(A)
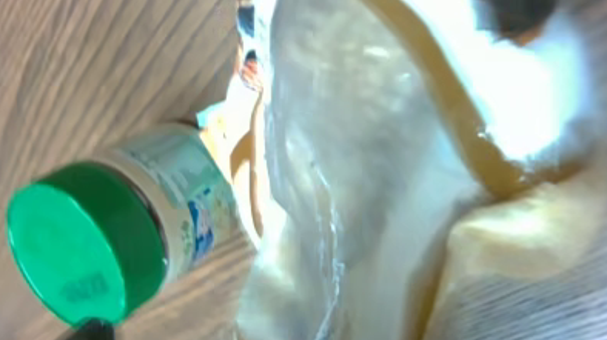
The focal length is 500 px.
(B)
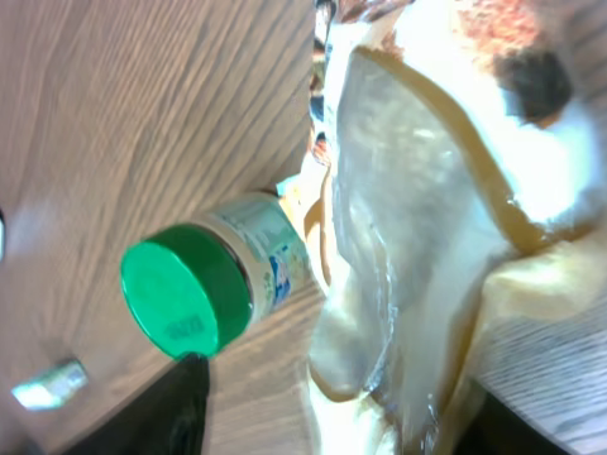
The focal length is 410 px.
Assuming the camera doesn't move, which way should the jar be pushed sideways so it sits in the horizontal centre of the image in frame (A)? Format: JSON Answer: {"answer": "right"}
